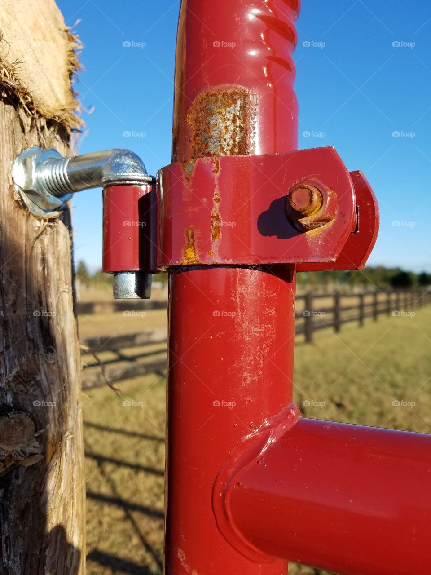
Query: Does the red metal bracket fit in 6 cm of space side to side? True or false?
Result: true
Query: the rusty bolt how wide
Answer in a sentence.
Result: My estimate is 1.3 cm.
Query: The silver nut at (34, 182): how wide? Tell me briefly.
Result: Something like 3.2 cm.
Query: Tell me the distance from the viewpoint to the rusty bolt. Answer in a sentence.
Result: The depth is 19.9 cm.
